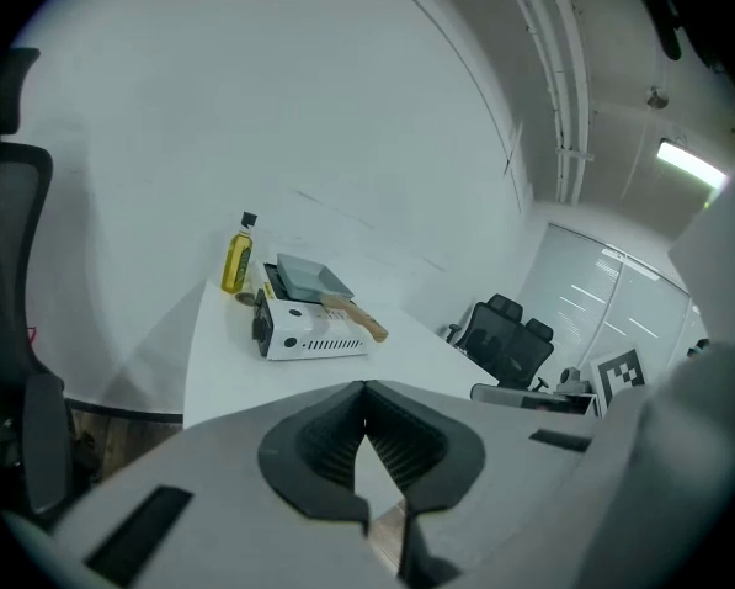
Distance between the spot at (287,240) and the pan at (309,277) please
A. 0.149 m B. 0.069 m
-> A.
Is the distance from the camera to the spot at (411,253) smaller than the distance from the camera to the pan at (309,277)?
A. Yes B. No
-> B.
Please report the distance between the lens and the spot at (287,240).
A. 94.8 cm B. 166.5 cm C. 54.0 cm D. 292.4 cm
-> C.
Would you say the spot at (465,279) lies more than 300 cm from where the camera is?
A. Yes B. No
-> B.
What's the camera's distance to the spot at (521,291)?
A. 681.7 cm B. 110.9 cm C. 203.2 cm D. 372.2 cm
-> C.
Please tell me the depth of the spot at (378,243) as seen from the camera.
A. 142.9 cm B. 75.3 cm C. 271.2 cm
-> B.
